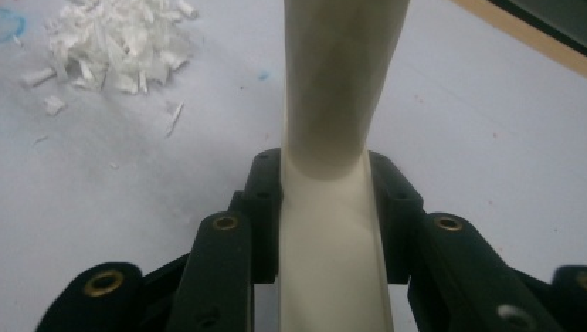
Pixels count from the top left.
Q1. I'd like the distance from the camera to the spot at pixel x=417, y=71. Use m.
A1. It's about 0.293 m away.

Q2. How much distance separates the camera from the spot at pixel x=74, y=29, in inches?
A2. It's 9.5 in away.

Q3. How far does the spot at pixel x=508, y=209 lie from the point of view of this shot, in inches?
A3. Its depth is about 9.1 in.

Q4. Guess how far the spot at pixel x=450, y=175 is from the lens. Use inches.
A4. About 9.4 in from the camera.

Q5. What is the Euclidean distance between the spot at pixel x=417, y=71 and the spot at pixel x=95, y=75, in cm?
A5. Around 27.3 cm, point to point.

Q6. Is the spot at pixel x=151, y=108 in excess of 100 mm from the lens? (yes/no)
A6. yes

